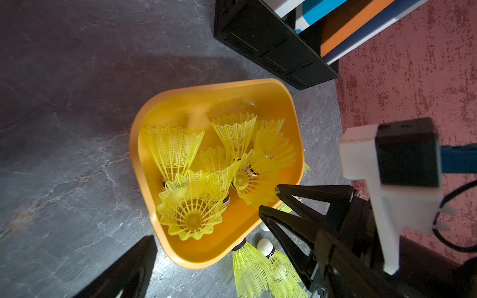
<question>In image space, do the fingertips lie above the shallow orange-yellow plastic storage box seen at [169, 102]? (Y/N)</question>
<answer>N.</answer>
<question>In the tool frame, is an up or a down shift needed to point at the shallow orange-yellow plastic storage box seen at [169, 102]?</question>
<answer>It's up in the gripper's frame.</answer>
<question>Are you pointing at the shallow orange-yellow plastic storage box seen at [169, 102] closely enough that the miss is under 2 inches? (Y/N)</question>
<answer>N</answer>
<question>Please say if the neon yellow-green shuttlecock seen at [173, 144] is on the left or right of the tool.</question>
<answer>Left for the neon yellow-green shuttlecock seen at [173, 144].</answer>
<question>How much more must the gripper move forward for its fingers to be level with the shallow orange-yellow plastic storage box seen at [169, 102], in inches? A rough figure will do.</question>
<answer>4 inches forward.</answer>
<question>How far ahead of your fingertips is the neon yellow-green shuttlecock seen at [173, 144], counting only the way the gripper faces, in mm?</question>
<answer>84 millimetres from the fingertips.</answer>
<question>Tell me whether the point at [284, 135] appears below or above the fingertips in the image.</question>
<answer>The point at [284, 135] appears above the fingertips in the image.</answer>
